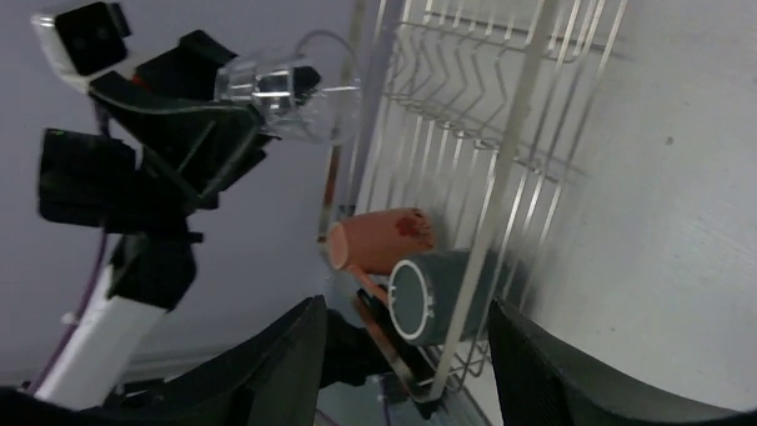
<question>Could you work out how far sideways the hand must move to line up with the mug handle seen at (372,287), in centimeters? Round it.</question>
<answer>4 cm to the left</answer>
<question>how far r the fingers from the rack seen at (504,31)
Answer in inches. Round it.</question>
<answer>17 in</answer>
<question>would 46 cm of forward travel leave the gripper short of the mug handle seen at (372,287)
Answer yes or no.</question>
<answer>No</answer>
